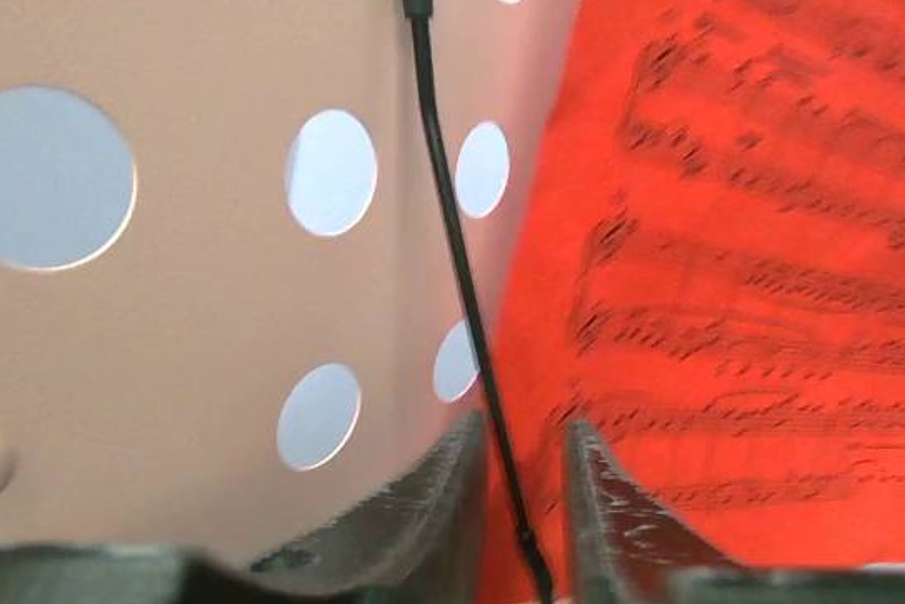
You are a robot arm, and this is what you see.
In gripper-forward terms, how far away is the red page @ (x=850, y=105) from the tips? Something like 0.076 m.
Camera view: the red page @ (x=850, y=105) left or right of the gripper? My answer: right.
